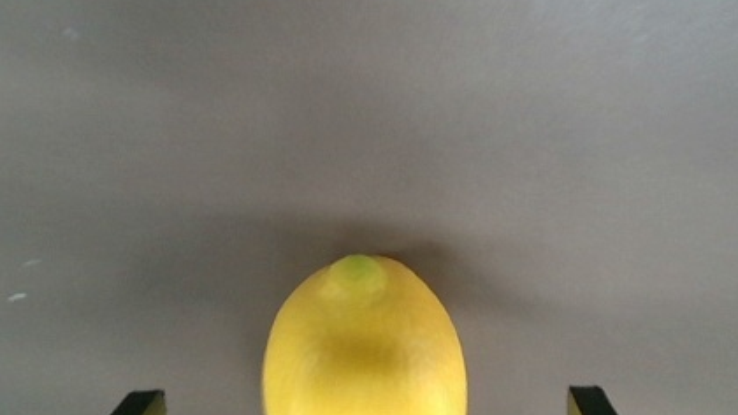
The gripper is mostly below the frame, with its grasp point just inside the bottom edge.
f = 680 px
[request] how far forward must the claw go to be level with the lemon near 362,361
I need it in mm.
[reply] 31 millimeters
